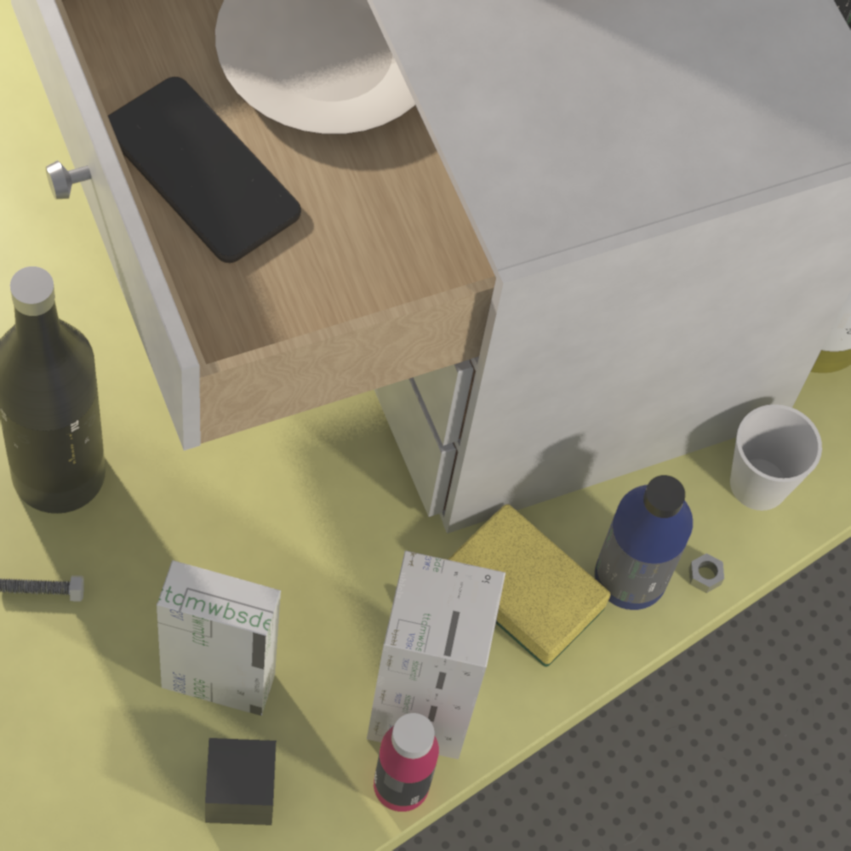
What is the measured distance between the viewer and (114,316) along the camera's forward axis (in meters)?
1.917

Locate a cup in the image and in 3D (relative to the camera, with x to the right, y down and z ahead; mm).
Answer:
(773, 455), at (288, 25, 1894)

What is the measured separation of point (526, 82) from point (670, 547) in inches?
15.26

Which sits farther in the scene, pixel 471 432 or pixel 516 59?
pixel 471 432

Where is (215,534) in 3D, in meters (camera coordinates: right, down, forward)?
(-0.169, 0.088, 1.836)

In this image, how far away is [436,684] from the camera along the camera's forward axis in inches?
64.37

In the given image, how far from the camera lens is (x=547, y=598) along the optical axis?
1.801 meters

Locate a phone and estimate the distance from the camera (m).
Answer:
(202, 169), 1.654 m

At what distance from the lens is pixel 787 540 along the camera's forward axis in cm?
187.5

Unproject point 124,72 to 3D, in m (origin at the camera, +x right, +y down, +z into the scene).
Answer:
(-0.224, -0.262, 1.696)

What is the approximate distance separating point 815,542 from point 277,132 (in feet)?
1.856

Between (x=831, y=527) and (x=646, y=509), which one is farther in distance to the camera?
(x=831, y=527)

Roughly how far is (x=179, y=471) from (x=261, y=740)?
26.1cm

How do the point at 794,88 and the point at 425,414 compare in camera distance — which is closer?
the point at 794,88

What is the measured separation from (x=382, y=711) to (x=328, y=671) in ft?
0.324

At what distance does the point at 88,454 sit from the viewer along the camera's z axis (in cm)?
176.9

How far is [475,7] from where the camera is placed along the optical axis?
1.591m

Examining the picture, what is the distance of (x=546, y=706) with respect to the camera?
179.4 cm

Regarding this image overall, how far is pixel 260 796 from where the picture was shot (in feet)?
5.545
